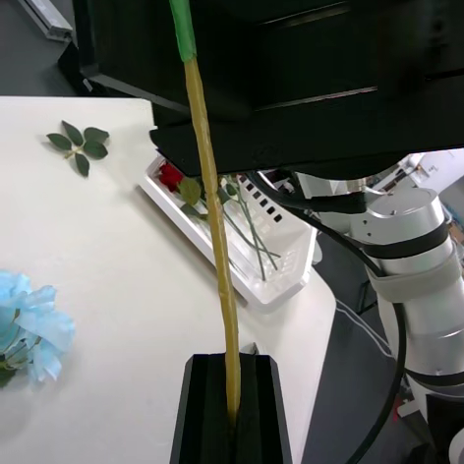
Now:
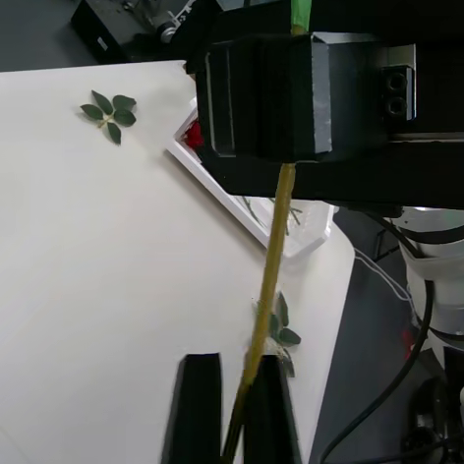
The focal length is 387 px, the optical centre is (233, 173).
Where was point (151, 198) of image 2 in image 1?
[117, 234]
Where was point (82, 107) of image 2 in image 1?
[48, 136]
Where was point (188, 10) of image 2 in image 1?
hidden
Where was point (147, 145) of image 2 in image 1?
[118, 180]
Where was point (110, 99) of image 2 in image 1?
[81, 131]
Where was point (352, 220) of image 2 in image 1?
[336, 271]
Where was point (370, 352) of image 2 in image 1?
[354, 414]
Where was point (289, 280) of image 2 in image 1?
[265, 331]
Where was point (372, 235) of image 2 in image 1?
[355, 287]
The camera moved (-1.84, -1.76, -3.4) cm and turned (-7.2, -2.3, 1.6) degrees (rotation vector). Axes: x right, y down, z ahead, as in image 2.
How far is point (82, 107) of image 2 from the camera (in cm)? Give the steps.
Same point in image 1: (48, 136)
Lens distortion: small
Corrected for the turn = (48, 136) rotated by (7.2, 2.3, -1.6) degrees = (62, 92)
Disparity in x = 62 − 82 = -20 px
Pixels from centre = 62 − 233 = -171 px
Depth = (focal length × move right − pixels from centre × move ahead) ÷ disparity = (387 × (-1.84) − (-171) × (-3.4)) ÷ (-20) = (-712.08 − 581.4) ÷ (-20) = -1293.48 ÷ (-20) = 64.7 cm
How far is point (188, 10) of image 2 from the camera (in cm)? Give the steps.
Same point in image 1: hidden, so can't triangulate
Depth ≈ 215.1 cm
